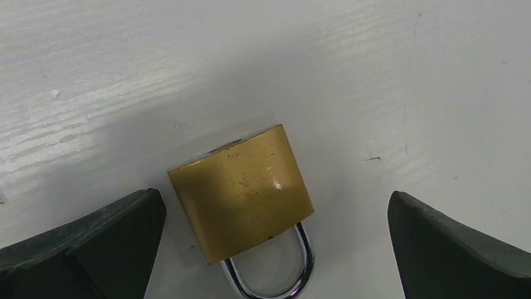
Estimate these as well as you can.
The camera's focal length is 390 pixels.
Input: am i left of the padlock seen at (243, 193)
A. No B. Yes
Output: A.
